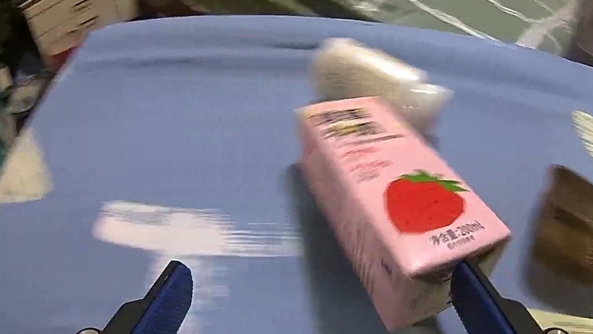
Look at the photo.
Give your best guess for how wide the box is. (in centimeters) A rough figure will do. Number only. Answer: 5
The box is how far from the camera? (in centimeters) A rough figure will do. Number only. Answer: 12
